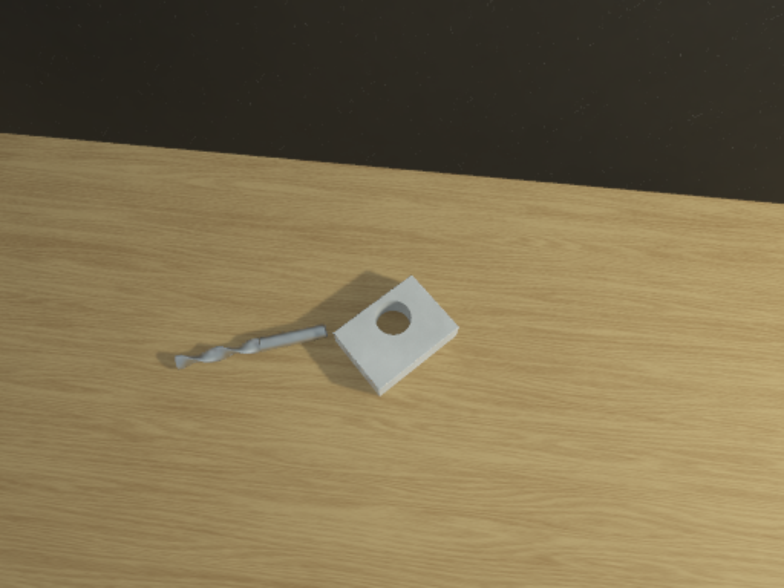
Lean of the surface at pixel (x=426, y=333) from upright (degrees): 90
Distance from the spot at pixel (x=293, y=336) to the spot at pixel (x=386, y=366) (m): 0.08
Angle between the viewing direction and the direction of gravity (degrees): 23
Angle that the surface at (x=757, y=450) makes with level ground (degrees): 0
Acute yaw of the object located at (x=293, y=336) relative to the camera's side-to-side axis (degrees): 13
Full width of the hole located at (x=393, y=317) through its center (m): 0.03
